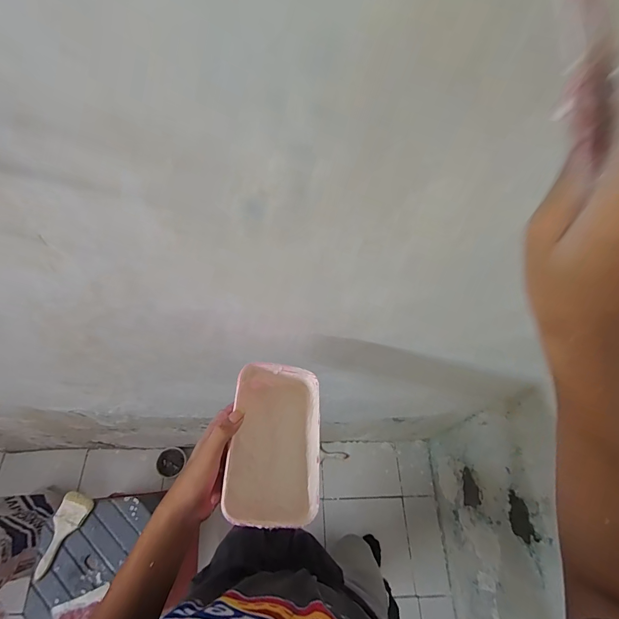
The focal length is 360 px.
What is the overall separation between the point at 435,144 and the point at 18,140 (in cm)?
31.5

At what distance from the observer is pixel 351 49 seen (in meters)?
0.22

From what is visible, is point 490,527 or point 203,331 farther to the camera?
point 490,527

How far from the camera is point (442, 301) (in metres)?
0.48

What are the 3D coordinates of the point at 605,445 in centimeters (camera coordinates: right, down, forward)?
(19.5, 9.0, 23.9)

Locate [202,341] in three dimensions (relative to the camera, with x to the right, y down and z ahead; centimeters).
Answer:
(-17.4, 5.3, 58.6)

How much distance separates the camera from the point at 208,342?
587 millimetres

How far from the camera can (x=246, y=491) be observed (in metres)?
0.46

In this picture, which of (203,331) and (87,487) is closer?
(203,331)

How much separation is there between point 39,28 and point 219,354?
0.48 meters

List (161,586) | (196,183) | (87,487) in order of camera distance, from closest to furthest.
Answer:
1. (196,183)
2. (161,586)
3. (87,487)

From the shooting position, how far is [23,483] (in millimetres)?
1287

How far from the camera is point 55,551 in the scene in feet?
2.69

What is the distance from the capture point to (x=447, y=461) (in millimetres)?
1340

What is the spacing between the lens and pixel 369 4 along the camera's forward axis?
20.5 cm

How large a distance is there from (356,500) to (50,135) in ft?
4.77

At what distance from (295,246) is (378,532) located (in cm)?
133.2

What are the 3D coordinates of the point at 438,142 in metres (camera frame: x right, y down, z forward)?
(0.100, -0.129, 0.282)

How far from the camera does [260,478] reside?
1.535 ft

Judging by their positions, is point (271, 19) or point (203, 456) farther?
point (203, 456)

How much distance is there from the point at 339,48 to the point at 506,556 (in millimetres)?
1220

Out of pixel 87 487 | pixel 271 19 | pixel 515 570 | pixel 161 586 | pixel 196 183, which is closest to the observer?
pixel 271 19

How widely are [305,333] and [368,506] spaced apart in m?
1.10
